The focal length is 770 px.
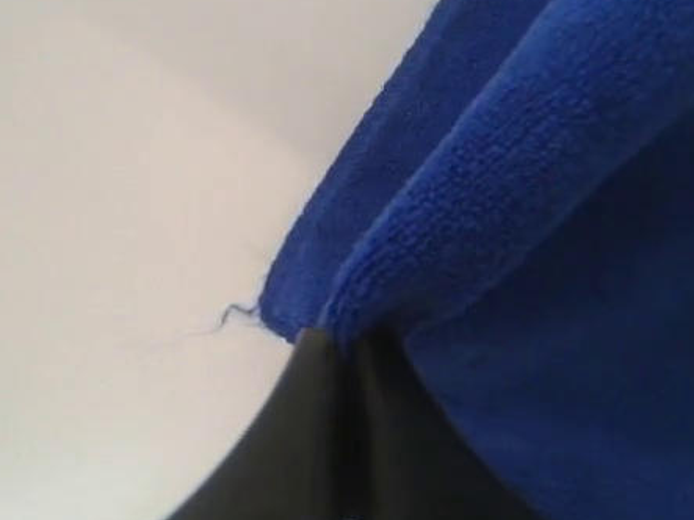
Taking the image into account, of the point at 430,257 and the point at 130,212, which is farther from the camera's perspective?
the point at 130,212

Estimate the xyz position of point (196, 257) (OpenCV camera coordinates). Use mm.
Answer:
(-49, -1, 250)

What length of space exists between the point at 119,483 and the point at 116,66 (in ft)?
0.464

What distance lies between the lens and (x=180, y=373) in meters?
0.252

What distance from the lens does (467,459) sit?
0.083 m

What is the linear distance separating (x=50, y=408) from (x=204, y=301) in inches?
2.92

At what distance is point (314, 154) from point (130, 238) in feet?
0.252

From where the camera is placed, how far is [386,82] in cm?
21.3

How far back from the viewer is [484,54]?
0.622 feet

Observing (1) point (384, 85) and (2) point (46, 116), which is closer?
(1) point (384, 85)

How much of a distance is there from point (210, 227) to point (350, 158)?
0.191 ft

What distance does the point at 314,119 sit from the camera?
22.9 centimetres

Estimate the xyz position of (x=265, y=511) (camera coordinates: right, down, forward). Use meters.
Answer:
(-0.007, 0.023, 0.073)

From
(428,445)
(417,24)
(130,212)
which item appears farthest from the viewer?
(130,212)

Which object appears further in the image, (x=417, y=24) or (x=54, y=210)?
(x=54, y=210)

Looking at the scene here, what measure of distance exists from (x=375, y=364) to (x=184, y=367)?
16.0 cm

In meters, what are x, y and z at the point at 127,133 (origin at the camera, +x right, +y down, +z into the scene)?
(-0.076, -0.044, 0.265)

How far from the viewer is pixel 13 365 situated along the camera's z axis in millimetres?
284

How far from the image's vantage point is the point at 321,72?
0.228m

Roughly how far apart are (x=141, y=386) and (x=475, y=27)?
157 millimetres

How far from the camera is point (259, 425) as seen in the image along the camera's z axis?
0.089m

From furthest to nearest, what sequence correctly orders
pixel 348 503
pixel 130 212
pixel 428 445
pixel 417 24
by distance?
pixel 130 212, pixel 417 24, pixel 348 503, pixel 428 445

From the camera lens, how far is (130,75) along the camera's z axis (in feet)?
0.871
